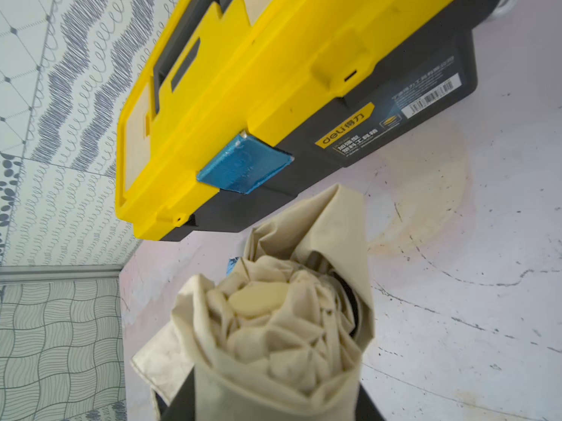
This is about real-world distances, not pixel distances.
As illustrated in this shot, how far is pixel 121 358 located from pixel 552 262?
0.893 m

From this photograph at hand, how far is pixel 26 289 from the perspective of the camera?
62.7 centimetres

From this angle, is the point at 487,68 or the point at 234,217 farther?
the point at 234,217

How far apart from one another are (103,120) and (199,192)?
32.6 centimetres

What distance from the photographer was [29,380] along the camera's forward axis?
549 mm

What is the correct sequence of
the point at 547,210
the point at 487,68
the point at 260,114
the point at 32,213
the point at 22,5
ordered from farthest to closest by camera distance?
the point at 32,213, the point at 22,5, the point at 487,68, the point at 547,210, the point at 260,114

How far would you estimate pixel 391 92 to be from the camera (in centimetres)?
19.2

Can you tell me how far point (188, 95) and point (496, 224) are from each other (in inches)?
10.14

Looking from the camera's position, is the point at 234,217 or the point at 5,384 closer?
the point at 234,217

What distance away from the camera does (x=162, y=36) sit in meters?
0.249

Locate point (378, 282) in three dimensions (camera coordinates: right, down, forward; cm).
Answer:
(9.6, 6.7, 25.9)

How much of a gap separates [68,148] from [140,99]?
274mm

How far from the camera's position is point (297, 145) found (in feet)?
0.664

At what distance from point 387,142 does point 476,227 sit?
104mm

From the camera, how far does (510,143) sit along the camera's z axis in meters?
0.207

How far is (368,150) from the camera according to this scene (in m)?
0.266

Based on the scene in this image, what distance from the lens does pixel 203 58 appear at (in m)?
0.184

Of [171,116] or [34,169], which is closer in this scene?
[171,116]

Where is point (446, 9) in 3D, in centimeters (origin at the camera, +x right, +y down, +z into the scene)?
(8.0, -9.1, 12.8)

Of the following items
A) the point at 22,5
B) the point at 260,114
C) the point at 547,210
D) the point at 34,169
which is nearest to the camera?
the point at 260,114

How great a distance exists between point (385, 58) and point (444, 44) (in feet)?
0.117

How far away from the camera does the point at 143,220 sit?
27.1cm

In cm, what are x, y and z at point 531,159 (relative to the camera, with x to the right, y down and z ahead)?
(18.5, -3.5, 19.9)
